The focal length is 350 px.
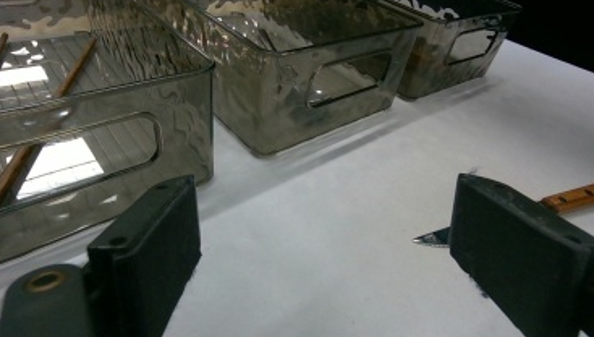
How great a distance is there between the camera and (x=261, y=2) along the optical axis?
43.2cm

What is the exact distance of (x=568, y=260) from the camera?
6.5 cm

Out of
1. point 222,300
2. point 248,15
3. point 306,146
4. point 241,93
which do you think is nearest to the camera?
point 222,300

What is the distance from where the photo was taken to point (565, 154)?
30.0 centimetres

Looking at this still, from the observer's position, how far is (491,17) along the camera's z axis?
1.081ft

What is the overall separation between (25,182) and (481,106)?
37.8 centimetres

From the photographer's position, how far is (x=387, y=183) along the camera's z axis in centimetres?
24.1

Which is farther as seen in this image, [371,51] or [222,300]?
[371,51]

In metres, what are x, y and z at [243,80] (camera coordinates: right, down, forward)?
(-0.033, -0.055, 0.219)

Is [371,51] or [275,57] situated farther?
[371,51]

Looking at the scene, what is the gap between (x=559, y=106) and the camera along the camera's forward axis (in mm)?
375

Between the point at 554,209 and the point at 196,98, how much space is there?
9.32 inches

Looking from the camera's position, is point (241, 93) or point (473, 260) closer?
point (473, 260)

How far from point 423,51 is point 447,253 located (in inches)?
7.22

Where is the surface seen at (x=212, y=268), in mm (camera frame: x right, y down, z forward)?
(-42, 49, 174)

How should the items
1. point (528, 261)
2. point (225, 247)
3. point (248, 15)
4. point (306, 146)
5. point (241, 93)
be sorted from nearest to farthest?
point (528, 261), point (225, 247), point (241, 93), point (306, 146), point (248, 15)

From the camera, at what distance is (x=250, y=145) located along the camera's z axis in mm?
242

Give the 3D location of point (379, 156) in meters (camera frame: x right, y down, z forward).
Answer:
(0.062, -0.009, 0.263)

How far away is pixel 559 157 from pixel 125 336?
0.347 metres

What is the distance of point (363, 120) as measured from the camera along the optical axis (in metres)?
0.298

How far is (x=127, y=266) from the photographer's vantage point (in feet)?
0.201

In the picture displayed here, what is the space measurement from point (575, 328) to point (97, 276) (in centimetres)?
9.1

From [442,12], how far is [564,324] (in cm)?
44.1
